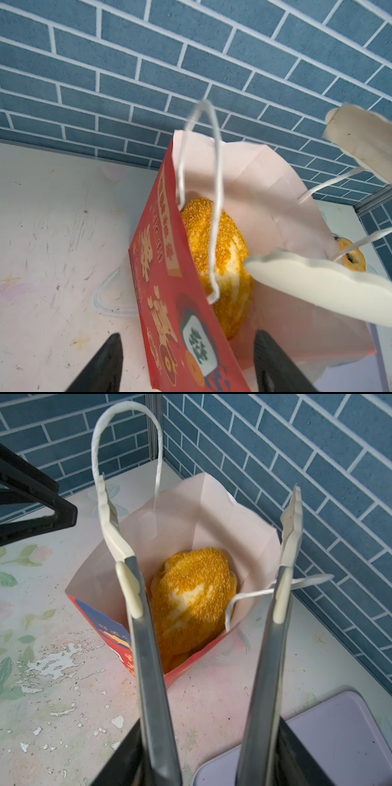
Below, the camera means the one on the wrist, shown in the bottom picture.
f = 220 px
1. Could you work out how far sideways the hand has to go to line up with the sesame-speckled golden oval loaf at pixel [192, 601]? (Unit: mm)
13 millimetres to the left, more or less.
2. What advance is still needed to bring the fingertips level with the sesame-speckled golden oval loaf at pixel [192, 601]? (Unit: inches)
About 7.0 inches.
